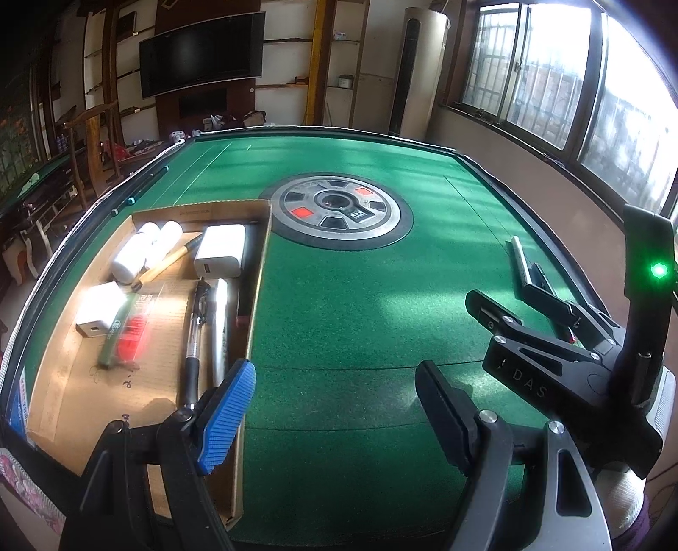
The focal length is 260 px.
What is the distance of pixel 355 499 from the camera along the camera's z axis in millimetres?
130

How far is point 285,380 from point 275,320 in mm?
57

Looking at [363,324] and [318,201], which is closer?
[363,324]

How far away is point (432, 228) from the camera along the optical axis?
13.95 inches

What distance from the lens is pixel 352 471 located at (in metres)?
0.14

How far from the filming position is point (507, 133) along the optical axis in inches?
42.70

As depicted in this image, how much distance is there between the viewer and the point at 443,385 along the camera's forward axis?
8.8 centimetres

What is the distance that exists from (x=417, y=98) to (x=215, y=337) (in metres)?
2.25

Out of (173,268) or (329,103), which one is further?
(329,103)

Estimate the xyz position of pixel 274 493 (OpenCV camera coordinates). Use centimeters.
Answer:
(-3.9, 12.9, 12.8)

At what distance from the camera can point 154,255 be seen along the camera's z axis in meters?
0.24

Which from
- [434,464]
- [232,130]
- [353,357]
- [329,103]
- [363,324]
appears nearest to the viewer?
[434,464]

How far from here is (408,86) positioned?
151.2cm

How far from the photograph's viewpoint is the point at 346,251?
0.967 ft

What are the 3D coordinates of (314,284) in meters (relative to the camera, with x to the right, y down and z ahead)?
(-0.020, -0.008, 0.255)

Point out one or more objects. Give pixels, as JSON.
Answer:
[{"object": "cardboard box", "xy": [254, 297]}]

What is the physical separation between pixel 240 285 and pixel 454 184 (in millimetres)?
510

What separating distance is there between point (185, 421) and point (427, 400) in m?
0.09
